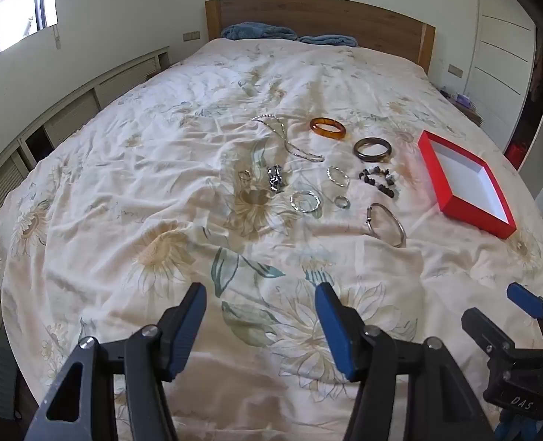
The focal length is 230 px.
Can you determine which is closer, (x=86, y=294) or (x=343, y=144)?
(x=86, y=294)

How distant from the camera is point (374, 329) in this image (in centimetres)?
7.4

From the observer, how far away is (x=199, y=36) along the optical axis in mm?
1455

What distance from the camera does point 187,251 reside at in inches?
8.41

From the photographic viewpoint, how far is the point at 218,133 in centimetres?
40.3

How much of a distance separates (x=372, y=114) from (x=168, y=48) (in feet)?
6.975

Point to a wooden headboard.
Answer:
(320, 18)

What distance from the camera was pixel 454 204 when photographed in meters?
0.264

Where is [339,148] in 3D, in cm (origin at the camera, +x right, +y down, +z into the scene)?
(12.5, -13.2, 38.9)

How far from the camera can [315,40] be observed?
111.8 centimetres

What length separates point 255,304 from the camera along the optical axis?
20.2 cm

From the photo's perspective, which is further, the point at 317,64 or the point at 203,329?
the point at 317,64

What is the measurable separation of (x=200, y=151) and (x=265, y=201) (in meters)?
0.159

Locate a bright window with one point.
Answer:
[16,11]

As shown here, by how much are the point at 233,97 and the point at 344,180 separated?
1.227 feet

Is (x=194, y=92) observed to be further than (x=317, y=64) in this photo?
No

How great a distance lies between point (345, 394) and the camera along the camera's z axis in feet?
0.479

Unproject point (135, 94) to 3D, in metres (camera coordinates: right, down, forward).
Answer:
(-0.553, -0.529, 0.710)

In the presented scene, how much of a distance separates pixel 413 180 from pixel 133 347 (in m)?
0.427

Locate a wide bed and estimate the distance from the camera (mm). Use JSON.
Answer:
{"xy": [153, 155], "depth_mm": 361}
